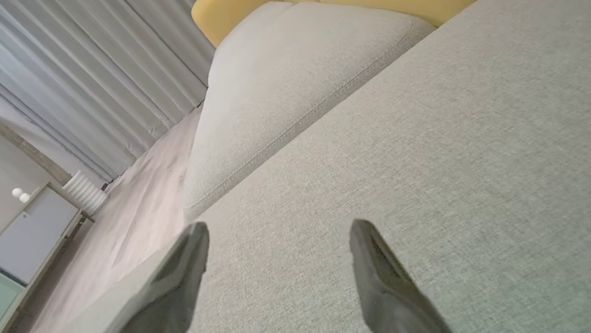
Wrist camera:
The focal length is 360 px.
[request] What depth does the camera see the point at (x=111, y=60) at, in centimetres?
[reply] About 350.9 cm
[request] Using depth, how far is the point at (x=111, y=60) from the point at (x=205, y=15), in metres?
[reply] About 1.401 m
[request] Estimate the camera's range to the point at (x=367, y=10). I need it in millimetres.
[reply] About 769 mm
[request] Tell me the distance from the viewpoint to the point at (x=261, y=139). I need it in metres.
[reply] About 0.620 m
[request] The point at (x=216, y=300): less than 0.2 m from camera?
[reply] No
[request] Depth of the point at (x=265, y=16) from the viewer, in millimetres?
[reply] About 1804 mm
